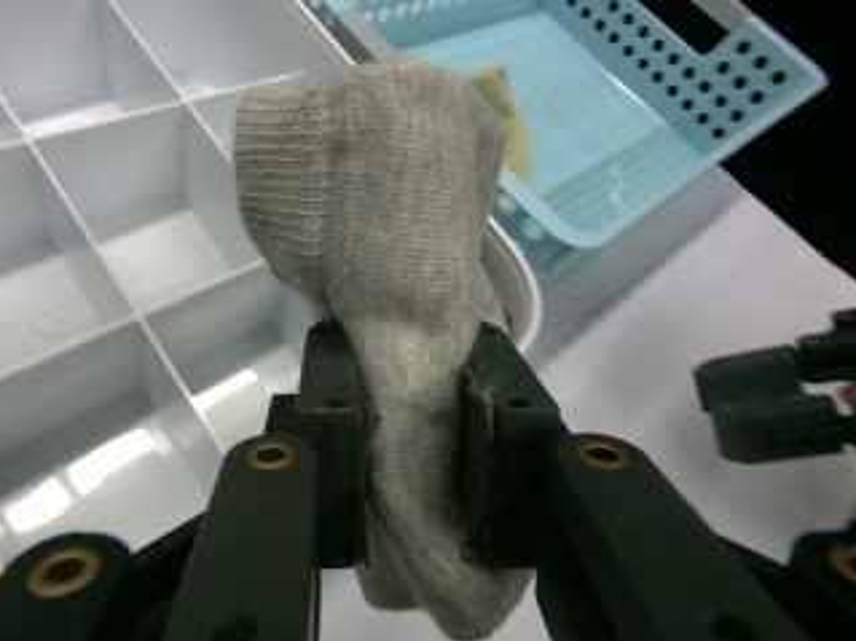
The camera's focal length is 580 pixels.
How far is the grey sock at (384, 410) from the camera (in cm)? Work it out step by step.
Physical size ~ 8.4 cm
Opposite edges: (363, 65), (397, 611)
Size in the image = sqrt((397 - 363)**2 + (611 - 65)**2) = 547 px
Depth = focal length * physical size / size in the image = 580 * 8.4 / 547 = 8.9 cm
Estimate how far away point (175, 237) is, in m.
0.26
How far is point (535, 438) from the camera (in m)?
0.07
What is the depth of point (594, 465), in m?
0.06
